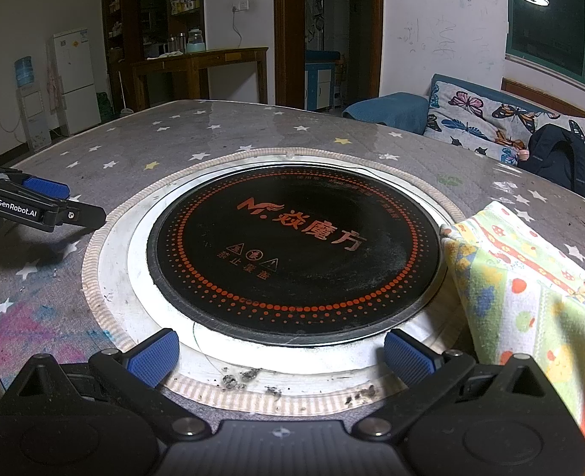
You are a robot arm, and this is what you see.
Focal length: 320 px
please estimate depth for the surface at (364, 44)
Give it in mm.
Close to 3505 millimeters.
What is the Euclidean distance between the surface at (329, 38) and the surface at (461, 312) in mm?
approx 4598 millimeters
Report the depth value at the surface at (295, 32). Give it in mm.
It's about 2260 millimeters away.
Where along the depth axis is the surface at (329, 38), counting from the camera in mm?
Close to 3752 millimeters.
